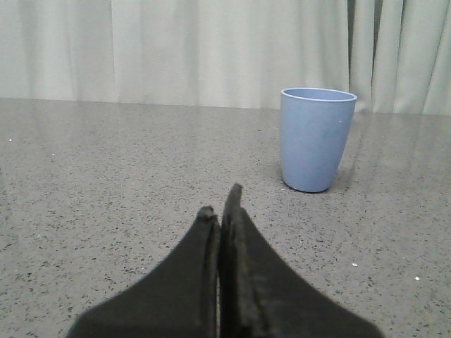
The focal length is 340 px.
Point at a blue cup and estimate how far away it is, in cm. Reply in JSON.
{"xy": [315, 139], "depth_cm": 35.4}
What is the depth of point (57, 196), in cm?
35.3
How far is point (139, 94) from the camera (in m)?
0.78
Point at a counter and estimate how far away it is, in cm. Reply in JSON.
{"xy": [106, 197], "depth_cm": 35.4}
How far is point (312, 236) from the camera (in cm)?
30.3
